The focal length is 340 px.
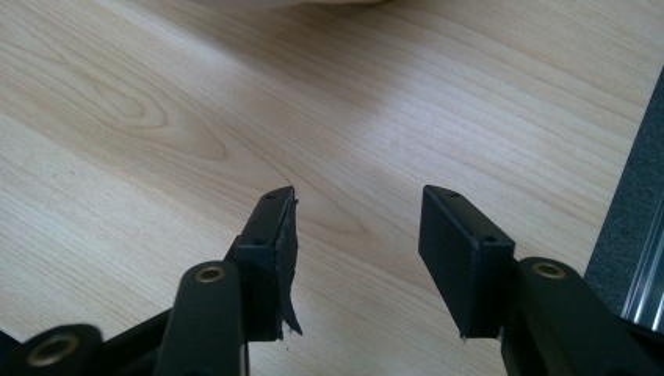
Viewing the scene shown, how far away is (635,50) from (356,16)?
15.6 centimetres

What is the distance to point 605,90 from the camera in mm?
183

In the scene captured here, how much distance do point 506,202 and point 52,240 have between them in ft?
0.727

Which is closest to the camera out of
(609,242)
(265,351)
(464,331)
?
(464,331)

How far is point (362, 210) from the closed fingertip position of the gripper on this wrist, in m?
0.055

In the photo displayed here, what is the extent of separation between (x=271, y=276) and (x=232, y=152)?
4.38 inches

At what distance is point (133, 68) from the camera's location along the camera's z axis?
0.593ft

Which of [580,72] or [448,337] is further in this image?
[580,72]

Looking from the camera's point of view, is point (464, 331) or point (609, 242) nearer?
point (464, 331)

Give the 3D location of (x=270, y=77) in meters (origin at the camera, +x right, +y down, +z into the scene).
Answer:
(-0.033, -0.059, 0.181)

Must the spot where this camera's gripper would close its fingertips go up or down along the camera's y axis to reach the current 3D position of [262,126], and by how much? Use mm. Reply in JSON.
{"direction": "up", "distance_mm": 38}

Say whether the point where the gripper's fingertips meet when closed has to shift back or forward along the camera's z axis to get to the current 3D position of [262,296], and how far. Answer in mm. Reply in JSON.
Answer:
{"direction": "back", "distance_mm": 38}

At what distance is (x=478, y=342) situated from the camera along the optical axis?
0.509ft

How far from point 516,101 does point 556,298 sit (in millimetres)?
149

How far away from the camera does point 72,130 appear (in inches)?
6.80

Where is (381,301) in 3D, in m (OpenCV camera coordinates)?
(0.023, 0.053, 0.158)

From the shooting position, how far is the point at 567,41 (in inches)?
7.44

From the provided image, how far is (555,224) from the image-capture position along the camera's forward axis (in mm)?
167

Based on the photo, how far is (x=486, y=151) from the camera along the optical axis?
6.88 inches

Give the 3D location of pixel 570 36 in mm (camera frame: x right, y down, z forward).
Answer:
(134, -85, 190)

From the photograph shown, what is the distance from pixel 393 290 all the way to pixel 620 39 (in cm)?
18.9

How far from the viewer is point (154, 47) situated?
0.183m

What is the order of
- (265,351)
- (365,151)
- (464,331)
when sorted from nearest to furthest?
(464,331)
(265,351)
(365,151)

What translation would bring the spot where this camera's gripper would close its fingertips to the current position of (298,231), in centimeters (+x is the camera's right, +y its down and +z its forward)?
(-2.5, 1.4, 5.2)

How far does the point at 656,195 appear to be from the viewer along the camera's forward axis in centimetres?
81.8

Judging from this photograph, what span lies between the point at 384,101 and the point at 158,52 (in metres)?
0.124
